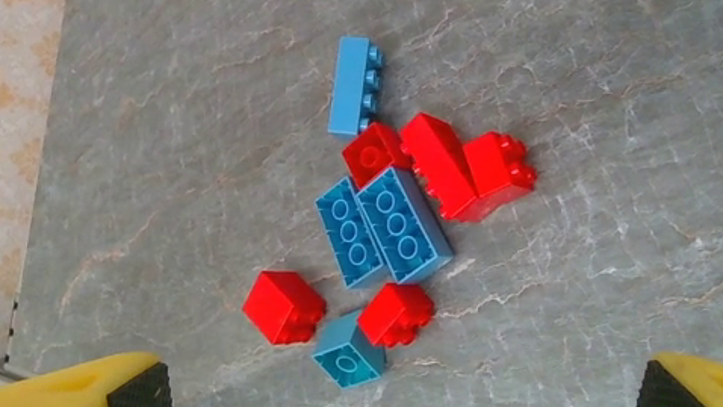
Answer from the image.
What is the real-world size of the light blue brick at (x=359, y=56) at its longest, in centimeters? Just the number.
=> 6.5
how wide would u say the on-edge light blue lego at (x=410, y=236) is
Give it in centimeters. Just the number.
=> 3.7
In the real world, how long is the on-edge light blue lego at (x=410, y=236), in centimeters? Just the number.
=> 6.7
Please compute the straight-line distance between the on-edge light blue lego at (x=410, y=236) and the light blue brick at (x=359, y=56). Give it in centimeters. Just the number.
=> 12.1
